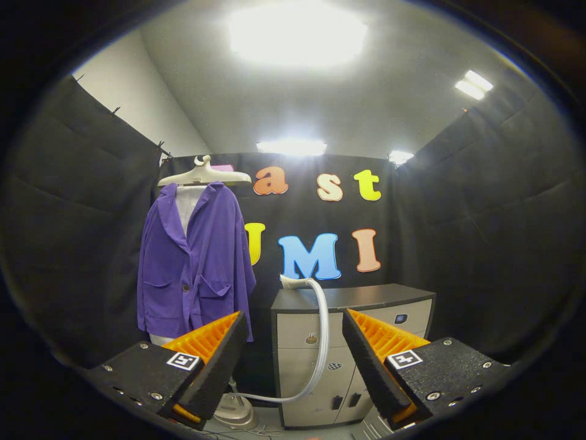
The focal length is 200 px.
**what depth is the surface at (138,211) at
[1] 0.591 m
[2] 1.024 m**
2

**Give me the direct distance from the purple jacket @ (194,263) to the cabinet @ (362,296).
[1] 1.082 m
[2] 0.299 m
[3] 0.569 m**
3

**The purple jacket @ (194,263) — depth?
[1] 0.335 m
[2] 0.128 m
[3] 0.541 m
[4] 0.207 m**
3

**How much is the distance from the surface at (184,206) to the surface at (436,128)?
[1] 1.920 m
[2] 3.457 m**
2

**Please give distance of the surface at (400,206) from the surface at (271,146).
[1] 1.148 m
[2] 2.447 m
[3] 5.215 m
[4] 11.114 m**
2

